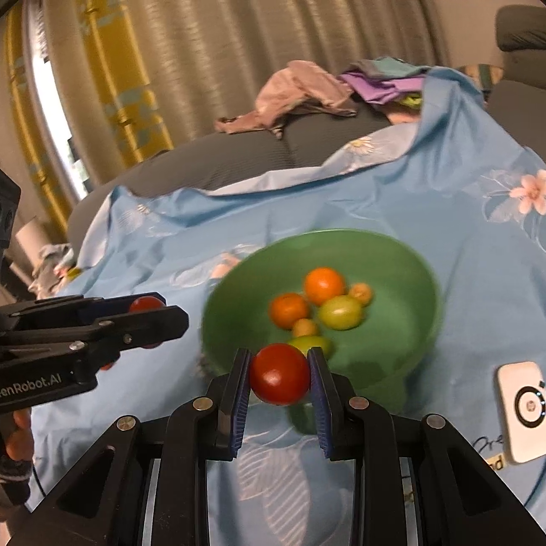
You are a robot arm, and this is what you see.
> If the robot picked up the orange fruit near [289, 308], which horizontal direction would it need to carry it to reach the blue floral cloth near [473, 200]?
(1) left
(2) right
2
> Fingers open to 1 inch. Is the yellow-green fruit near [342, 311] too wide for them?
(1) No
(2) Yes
2
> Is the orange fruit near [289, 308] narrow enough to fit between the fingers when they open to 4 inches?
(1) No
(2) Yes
2
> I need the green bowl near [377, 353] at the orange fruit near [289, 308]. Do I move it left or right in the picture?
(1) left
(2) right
1
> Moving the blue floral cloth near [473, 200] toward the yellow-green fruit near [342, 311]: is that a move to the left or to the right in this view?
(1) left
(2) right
1
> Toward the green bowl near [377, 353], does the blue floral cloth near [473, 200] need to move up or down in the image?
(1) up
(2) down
2
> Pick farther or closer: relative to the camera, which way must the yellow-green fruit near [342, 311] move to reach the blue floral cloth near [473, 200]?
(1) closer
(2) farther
2
